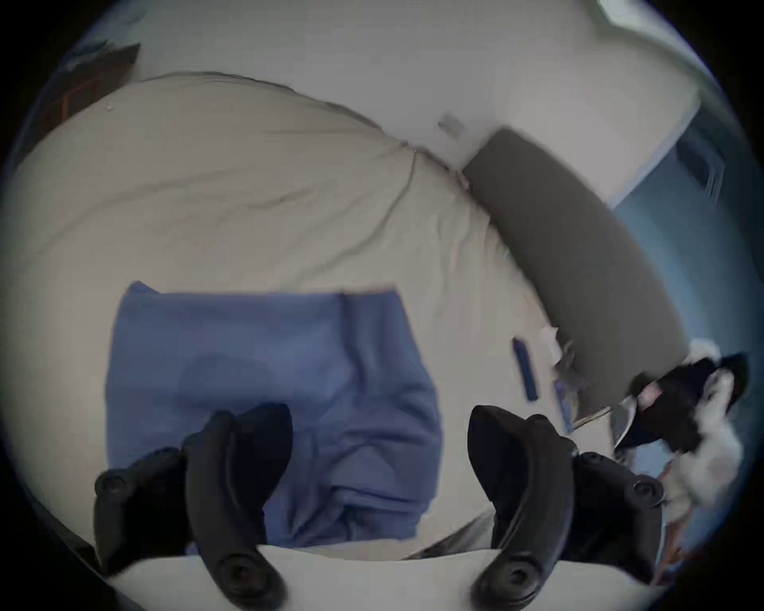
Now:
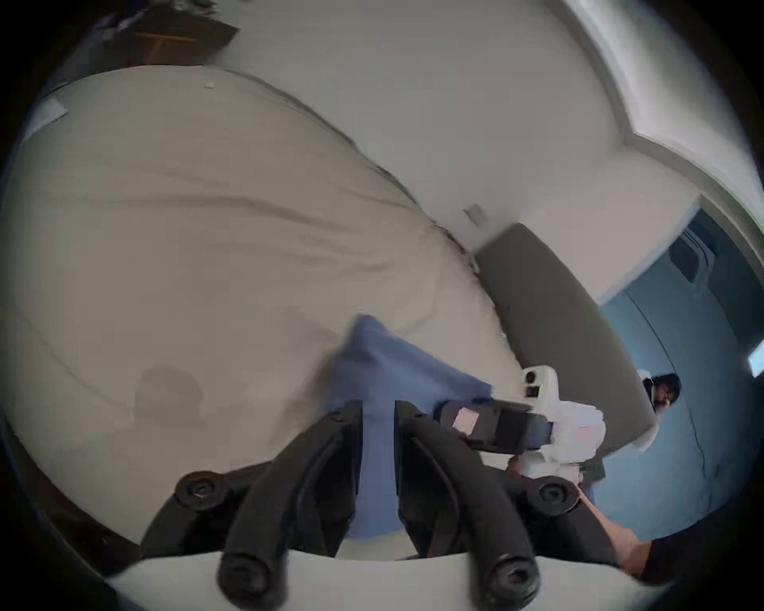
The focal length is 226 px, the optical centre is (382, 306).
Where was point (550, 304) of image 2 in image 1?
[556, 210]
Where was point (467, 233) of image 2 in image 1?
[447, 147]
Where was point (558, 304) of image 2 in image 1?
[565, 208]
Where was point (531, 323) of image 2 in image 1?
[538, 235]
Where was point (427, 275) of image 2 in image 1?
[376, 193]
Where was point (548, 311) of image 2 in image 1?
[556, 218]
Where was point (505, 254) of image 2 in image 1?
[495, 163]
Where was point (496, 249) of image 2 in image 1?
[484, 160]
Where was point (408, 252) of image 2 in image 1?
[345, 173]
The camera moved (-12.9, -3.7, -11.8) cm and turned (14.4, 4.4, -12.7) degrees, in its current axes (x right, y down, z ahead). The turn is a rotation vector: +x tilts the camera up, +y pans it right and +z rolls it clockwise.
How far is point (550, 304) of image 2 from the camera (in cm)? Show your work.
Same point in image 1: (556, 210)
Lens distortion: too large to triangulate
Depth by eye ≈ 95.9 cm
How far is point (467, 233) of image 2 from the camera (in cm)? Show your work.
Same point in image 1: (447, 147)
Lens distortion: too large to triangulate
Depth by eye ≈ 150.9 cm
